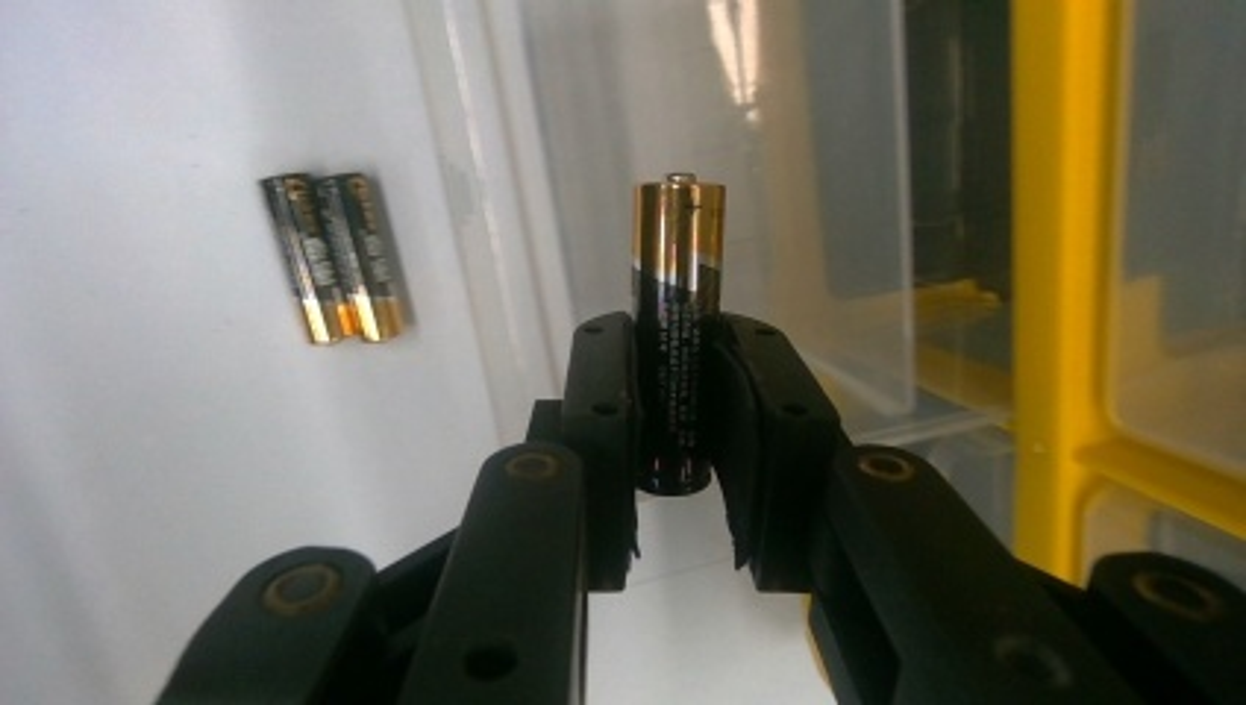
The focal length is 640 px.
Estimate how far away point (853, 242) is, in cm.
21.2
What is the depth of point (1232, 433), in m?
0.089
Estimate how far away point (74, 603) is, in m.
0.206
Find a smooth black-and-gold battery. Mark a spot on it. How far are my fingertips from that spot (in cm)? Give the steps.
Where the fingertips would meet: pixel (672, 389), depth: about 11.2 cm
Smooth black-and-gold battery: pixel (686, 321), depth: about 10.2 cm
Ahead = object depth - fingertip depth = 10.2 - 11.2 = -1.0 cm
Right of the fingertips: about 0.1 cm
Down from the fingertips: about -1.1 cm
Total distance = sqrt(ahead^2 + right^2 + down^2) = sqrt((-1.0)^2 + 0.1^2 + (-1.1)^2) = 1.5 cm
